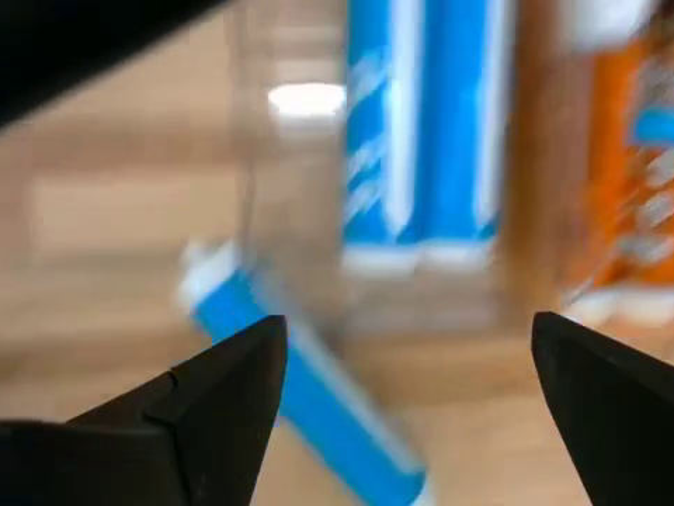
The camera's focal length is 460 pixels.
Q: Pick the farther one: the point at (x=79, y=59) or the point at (x=464, y=451).
A: The point at (x=464, y=451)
Q: Estimate the distance from the camera to the point at (x=377, y=422).
A: Around 302 millimeters
Q: Distance of the point at (x=153, y=59) from the lens?
A: Around 285 millimeters
Q: The point at (x=38, y=241) — depth?
A: Around 301 millimeters
Q: What distance is the point at (x=256, y=56) from the camera at?
A: Around 288 millimeters
